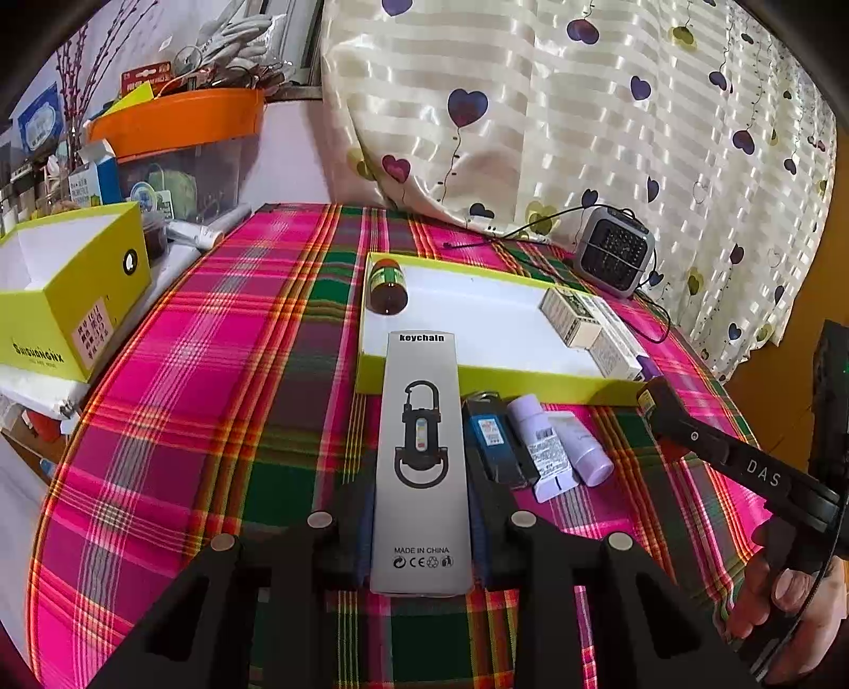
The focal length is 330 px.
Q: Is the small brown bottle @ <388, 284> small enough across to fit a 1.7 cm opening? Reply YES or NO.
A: NO
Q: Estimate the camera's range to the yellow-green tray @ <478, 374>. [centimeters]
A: Close to 20.5 cm.
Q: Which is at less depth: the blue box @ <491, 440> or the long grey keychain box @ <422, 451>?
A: The long grey keychain box.
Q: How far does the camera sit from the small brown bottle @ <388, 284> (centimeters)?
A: Roughly 25.9 cm from the viewpoint.
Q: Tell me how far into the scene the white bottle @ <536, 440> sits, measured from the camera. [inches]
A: 7.5 in from the camera.
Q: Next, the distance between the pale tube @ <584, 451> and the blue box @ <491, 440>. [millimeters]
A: That's roughly 78 mm.
